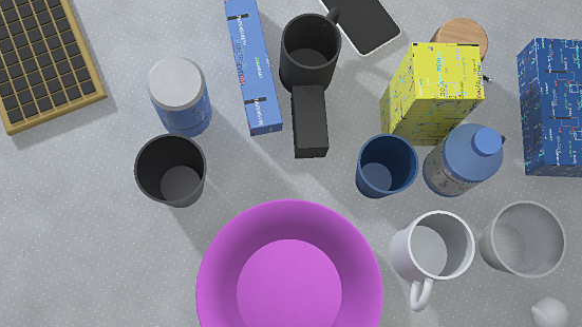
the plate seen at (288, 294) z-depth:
79.2 centimeters
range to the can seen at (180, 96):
72.1 centimeters
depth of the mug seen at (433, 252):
81.3 centimeters
